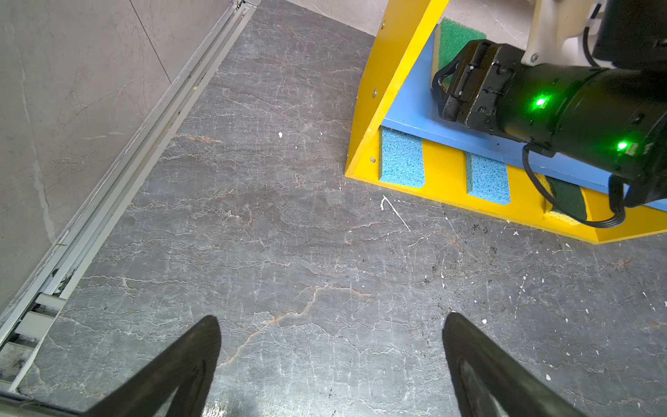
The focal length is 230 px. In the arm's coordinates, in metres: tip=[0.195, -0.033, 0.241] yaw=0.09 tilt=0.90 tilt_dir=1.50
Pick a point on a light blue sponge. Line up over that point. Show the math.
Light blue sponge: pixel (401, 154)
Going straight down, the gripper lands at: (296, 317)
Error right in the image ≈ 0.165 m
Error up in the image ≈ 0.234 m
Image right, in the arm's axes = (cos(yaw), sin(yaw)) = (cos(0.09), sin(0.09)) = (0.996, 0.090)
Image up, in the arm's axes = (-sin(yaw), cos(yaw)) = (-0.090, 0.996)
Move = error right · image right + error up · image up = 0.165 · (0.996, 0.090) + 0.234 · (-0.090, 0.996) = (0.143, 0.248) m
Target = tip + move = (0.195, -0.033) + (0.143, 0.248) = (0.338, 0.215) m
Length of the move = √(0.143² + 0.248²) = 0.286 m
Lined up before the move (within 0.02 m)? 0.286 ≥ 0.02, so no
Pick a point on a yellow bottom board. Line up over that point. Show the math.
Yellow bottom board: pixel (441, 176)
Going straight down, the gripper lands at: (296, 317)
Error right in the image ≈ 0.247 m
Error up in the image ≈ 0.212 m
Image right, in the arm's axes = (cos(yaw), sin(yaw)) = (cos(0.09), sin(0.09)) = (0.996, 0.090)
Image up, in the arm's axes = (-sin(yaw), cos(yaw)) = (-0.090, 0.996)
Move = error right · image right + error up · image up = 0.247 · (0.996, 0.090) + 0.212 · (-0.090, 0.996) = (0.227, 0.233) m
Target = tip + move = (0.195, -0.033) + (0.227, 0.233) = (0.422, 0.200) m
Length of the move = √(0.227² + 0.233²) = 0.325 m
Lined up before the move (within 0.02 m)? 0.325 ≥ 0.02, so no
